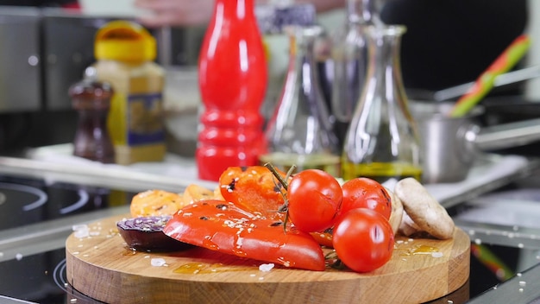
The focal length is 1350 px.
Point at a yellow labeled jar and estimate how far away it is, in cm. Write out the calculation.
Pixel: (132, 91)
Opposite edges: (120, 21), (144, 161)
Size in pixels = √((144 − 120)² + (161 − 21)²) = 142 px
Physical size ≈ 16.5 cm
Depth = focal length × physical size ÷ size in pixels = 1350 × 16.5 ÷ 142 = 156.9 cm
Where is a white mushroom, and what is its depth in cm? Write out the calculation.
Pixel: (424, 209)
Opposite edges: (398, 181), (450, 237)
Size in pixels = √((450 − 398)² + (237 − 181)²) = 76 px
Physical size ≈ 6.1 cm
Depth = focal length × physical size ÷ size in pixels = 1350 × 6.1 ÷ 76 = 108.4 cm
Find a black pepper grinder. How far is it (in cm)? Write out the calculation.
Pixel: (92, 120)
Opposite edges: (89, 79), (96, 161)
Size in pixels = √((96 − 89)² + (161 − 79)²) = 82 px
Physical size ≈ 9.5 cm
Depth = focal length × physical size ÷ size in pixels = 1350 × 9.5 ÷ 82 = 156.4 cm
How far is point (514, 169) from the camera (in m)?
1.51
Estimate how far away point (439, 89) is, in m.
1.76
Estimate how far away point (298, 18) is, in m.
1.54
